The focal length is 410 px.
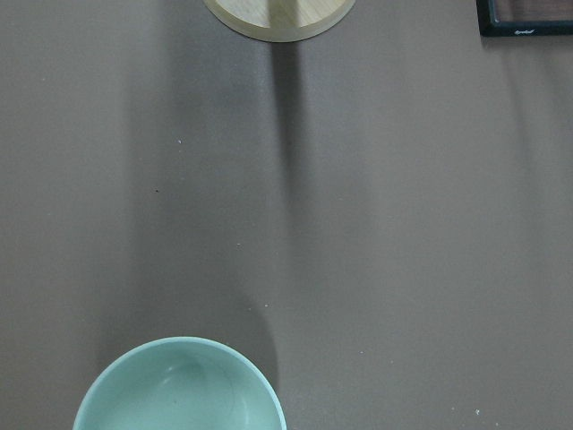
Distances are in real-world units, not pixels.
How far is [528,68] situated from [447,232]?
0.16 m

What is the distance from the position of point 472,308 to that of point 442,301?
24 mm

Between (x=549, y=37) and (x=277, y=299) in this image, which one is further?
(x=549, y=37)

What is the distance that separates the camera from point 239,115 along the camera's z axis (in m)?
0.34

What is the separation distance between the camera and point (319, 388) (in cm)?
32.0

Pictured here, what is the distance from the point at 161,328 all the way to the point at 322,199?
0.16 m

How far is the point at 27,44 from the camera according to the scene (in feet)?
1.13

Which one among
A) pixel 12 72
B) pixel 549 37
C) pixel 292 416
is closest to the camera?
pixel 292 416

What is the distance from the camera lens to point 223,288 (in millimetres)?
326

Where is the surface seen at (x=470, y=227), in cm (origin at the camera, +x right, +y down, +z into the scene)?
(15.0, 1.2, 33.9)

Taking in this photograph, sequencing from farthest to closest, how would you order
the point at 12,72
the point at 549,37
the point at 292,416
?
the point at 549,37, the point at 12,72, the point at 292,416

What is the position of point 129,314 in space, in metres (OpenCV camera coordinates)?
(-0.123, 0.078, 0.321)

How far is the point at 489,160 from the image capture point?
1.137 feet

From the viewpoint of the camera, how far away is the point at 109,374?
0.26 m

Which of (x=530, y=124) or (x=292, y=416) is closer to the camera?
(x=292, y=416)

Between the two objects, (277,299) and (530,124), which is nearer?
(277,299)

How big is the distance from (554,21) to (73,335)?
1.546 feet

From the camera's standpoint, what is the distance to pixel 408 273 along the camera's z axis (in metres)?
0.33

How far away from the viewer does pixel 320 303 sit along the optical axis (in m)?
0.33

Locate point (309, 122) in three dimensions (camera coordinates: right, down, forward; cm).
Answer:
(1.8, -7.6, 34.5)

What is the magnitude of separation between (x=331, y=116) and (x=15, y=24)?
276mm

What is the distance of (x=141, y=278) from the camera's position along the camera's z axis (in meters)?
0.33

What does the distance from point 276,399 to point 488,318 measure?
0.604 ft
